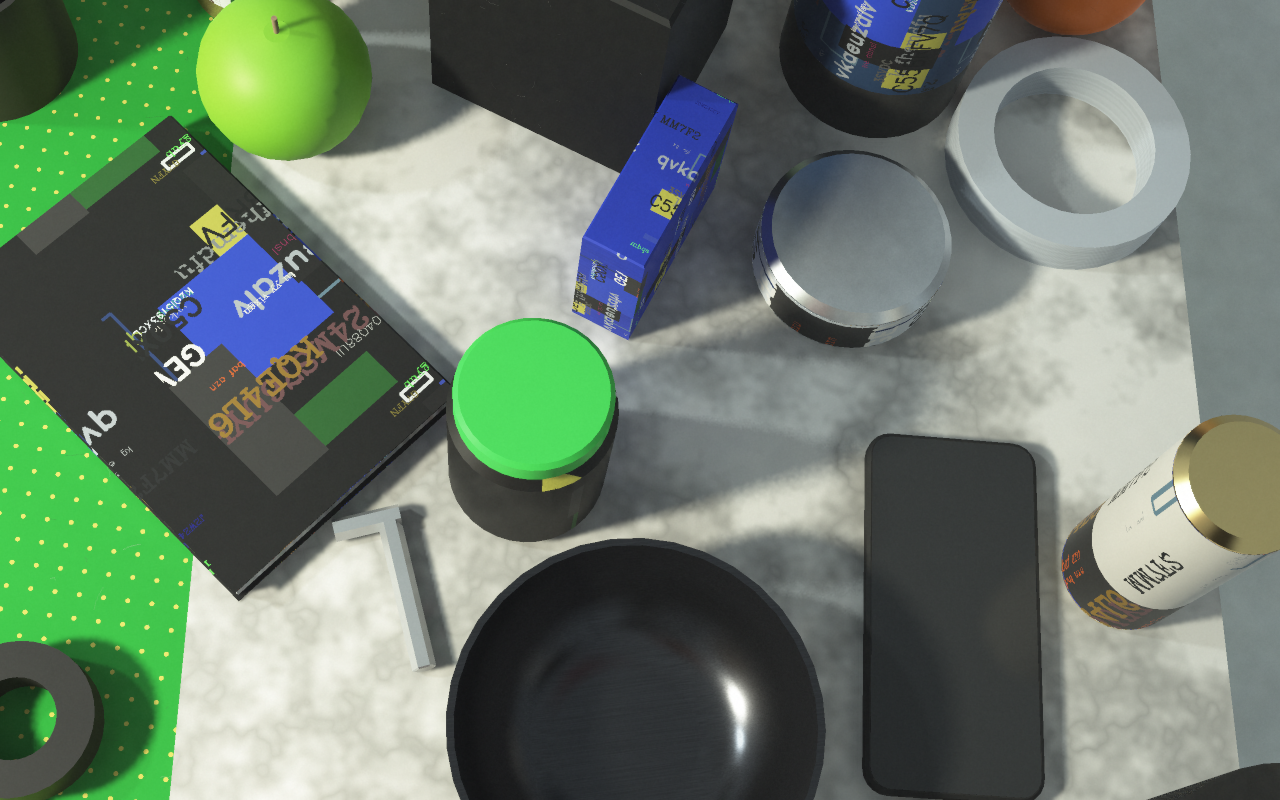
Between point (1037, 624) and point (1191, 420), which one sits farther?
point (1191, 420)

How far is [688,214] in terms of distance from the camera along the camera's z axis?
74.0 cm

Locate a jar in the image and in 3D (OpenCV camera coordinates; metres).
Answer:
(530, 429), at (-0.041, 0.011, 0.636)

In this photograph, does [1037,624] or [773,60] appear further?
[773,60]

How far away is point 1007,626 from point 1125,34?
310 millimetres

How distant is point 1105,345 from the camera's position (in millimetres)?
779

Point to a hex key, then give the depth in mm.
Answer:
[398,576], 704 mm

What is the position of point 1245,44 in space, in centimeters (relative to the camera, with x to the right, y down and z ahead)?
(56.7, -33.3, 160.2)

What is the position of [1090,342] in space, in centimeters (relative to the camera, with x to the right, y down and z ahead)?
(20.5, -2.6, 77.9)

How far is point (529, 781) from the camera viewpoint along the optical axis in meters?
0.68

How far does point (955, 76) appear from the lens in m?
0.77

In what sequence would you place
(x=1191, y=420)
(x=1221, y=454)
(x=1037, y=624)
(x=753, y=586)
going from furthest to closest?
(x=1191, y=420) > (x=1037, y=624) > (x=753, y=586) > (x=1221, y=454)

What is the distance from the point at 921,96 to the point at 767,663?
268 mm

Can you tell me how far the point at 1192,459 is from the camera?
0.62 m

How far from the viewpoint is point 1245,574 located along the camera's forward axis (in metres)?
1.42

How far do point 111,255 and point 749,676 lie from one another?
0.33 m

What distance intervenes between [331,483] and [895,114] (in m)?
0.30

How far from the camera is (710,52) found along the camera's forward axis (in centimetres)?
80.6

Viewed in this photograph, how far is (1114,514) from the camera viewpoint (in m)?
0.68
